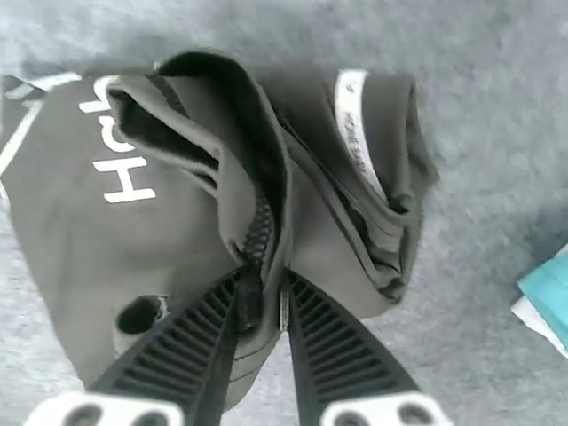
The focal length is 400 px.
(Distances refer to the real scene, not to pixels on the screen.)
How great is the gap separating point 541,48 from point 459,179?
65 mm

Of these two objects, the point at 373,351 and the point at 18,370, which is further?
the point at 18,370

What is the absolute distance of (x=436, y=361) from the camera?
0.226 meters

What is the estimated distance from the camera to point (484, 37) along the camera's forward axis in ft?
0.569

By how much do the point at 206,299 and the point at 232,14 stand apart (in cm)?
12.7

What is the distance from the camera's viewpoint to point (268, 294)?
126 mm

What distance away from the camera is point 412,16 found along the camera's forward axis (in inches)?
6.77

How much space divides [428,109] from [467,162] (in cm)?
3.2

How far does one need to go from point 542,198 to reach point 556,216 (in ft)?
0.039

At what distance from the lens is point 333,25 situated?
0.174 meters

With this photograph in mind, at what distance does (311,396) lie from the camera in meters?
0.082

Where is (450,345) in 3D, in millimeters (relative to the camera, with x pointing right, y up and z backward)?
(87, -73, -222)

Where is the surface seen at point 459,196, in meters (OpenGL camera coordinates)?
(0.081, 0.008, -0.195)

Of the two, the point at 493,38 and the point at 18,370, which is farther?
the point at 18,370

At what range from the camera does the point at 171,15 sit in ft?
0.575

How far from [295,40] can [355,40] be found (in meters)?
0.026

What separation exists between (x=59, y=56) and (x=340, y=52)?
12.7cm

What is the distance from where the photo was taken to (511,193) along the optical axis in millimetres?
194

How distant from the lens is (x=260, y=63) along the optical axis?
17.9cm

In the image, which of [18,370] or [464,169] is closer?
[464,169]

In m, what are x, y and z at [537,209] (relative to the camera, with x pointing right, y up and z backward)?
(0.119, 0.002, -0.195)

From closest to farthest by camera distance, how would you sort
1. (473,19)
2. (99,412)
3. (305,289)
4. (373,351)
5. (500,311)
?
1. (99,412)
2. (373,351)
3. (305,289)
4. (473,19)
5. (500,311)

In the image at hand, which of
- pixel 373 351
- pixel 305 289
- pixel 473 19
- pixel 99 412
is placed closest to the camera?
pixel 99 412
